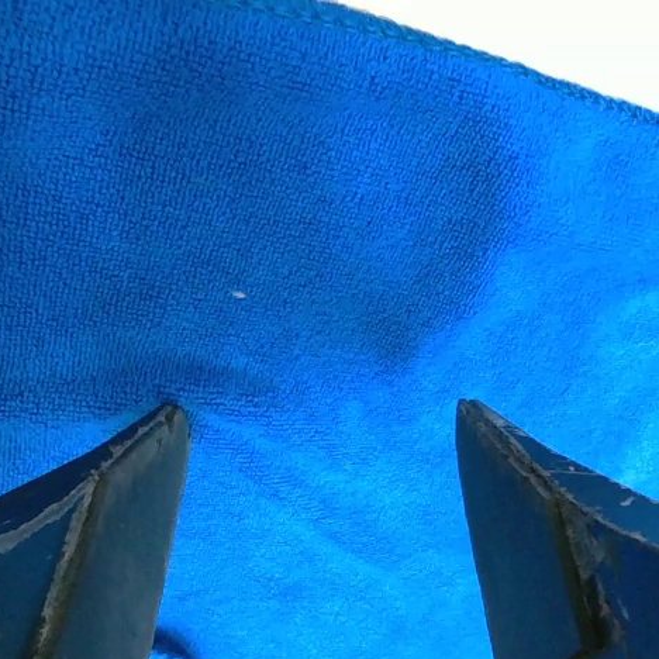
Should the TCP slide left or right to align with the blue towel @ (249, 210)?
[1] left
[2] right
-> 1
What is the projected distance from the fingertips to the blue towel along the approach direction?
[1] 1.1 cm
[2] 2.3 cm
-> 2
